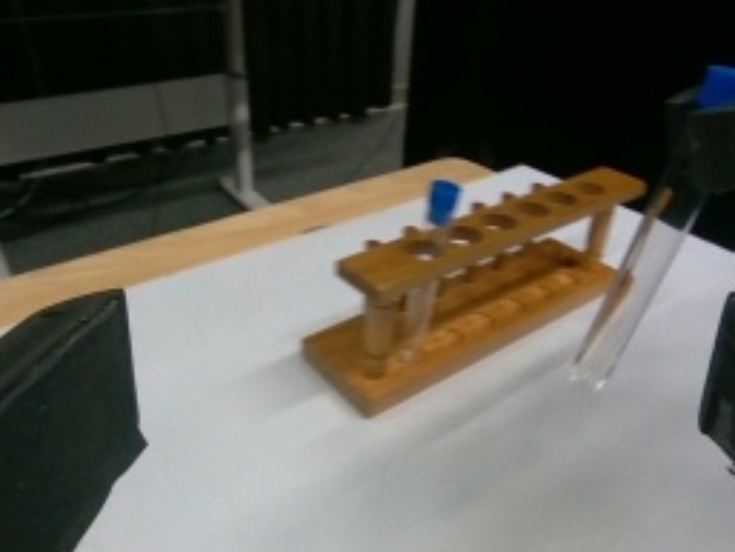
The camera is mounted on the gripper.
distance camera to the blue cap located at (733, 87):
17.5 centimetres
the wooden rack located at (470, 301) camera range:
41.9 centimetres
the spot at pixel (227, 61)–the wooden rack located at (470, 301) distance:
153.4 centimetres
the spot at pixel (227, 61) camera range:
174.5 centimetres
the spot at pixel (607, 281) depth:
45.4 centimetres
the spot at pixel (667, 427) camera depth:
34.6 centimetres
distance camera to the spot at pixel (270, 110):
241.6 centimetres
